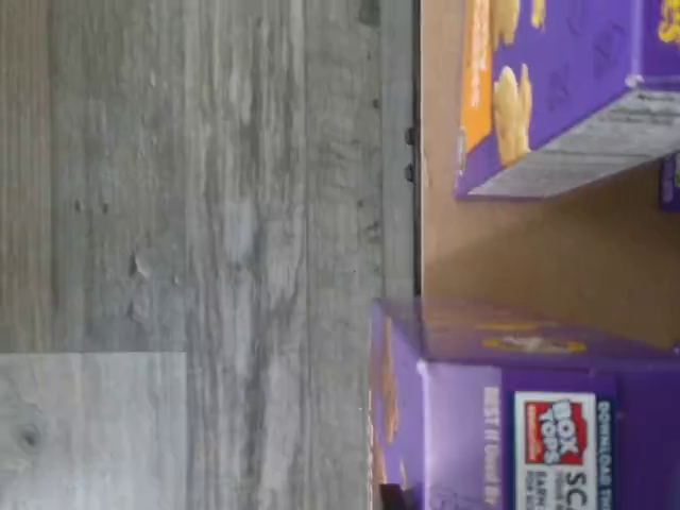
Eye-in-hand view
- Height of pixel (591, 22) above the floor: 24.8 centimeters
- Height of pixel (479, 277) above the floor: 6.9 centimeters
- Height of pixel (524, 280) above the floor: 7.0 centimeters
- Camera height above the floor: 39.9 centimeters
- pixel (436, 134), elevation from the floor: 6.7 centimeters
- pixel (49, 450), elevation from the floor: 0.0 centimeters
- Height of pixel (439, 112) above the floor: 6.7 centimeters
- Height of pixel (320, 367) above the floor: 0.0 centimeters
